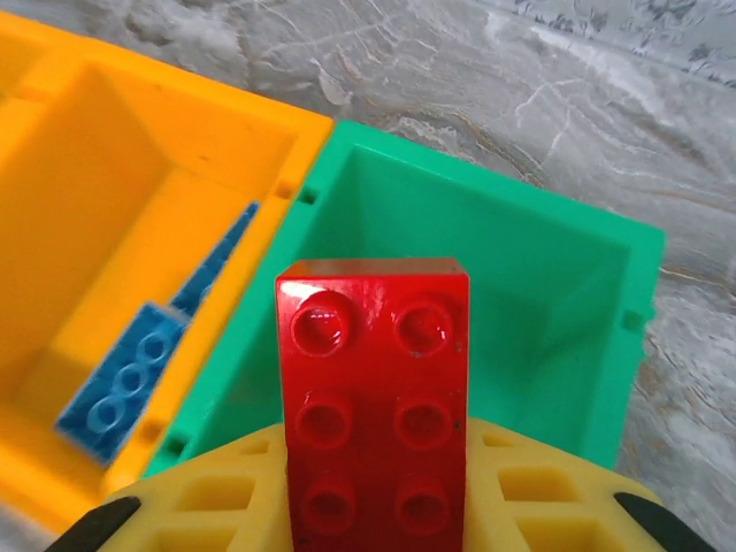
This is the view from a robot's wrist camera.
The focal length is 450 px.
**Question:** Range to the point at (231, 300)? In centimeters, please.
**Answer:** about 14.6cm

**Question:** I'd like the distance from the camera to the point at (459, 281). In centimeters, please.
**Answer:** about 6.5cm

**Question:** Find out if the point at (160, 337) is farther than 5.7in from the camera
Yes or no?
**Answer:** yes

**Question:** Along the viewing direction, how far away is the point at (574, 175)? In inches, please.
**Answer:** about 9.6in

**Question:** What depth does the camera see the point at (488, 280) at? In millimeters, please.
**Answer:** about 197mm

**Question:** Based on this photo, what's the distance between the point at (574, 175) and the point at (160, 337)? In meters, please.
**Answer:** about 0.225m

